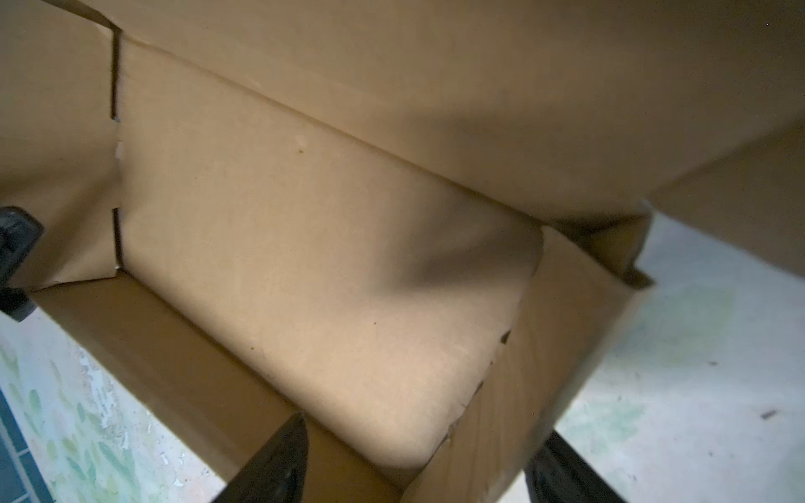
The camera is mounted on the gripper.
From the fingertips, the distance to the cardboard box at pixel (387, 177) comes to 91 millimetres.
